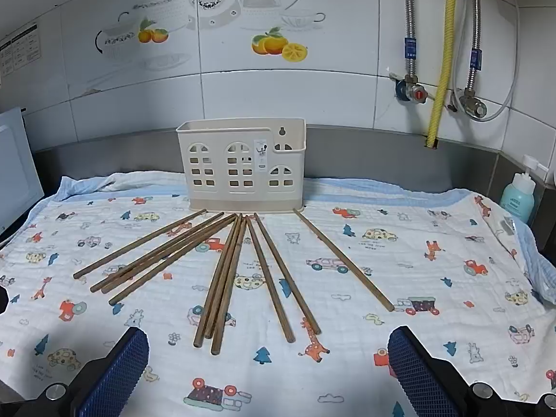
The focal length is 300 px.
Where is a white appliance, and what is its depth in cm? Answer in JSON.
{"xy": [14, 183], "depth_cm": 47.2}
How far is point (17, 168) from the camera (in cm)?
47.4
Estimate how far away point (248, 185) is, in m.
0.453
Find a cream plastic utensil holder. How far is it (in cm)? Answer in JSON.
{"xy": [243, 165], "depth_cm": 43.3}
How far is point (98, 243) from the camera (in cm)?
42.5
